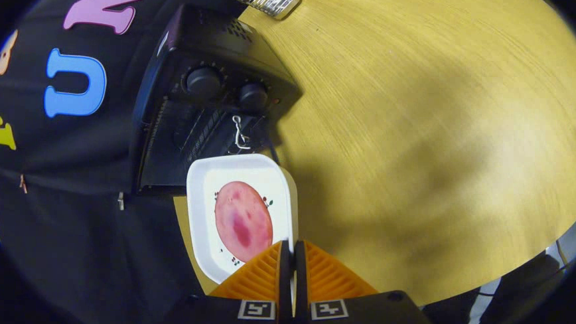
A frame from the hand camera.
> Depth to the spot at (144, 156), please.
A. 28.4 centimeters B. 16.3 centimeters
A. 28.4 centimeters
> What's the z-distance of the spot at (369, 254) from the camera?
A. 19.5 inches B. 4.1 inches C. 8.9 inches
C. 8.9 inches
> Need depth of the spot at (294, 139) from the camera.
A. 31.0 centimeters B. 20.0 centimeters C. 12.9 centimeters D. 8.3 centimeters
A. 31.0 centimeters
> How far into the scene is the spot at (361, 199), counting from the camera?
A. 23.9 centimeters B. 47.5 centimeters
A. 23.9 centimeters
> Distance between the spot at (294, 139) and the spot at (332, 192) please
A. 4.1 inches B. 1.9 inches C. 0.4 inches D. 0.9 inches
A. 4.1 inches
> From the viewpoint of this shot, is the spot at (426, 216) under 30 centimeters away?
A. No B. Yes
B. Yes
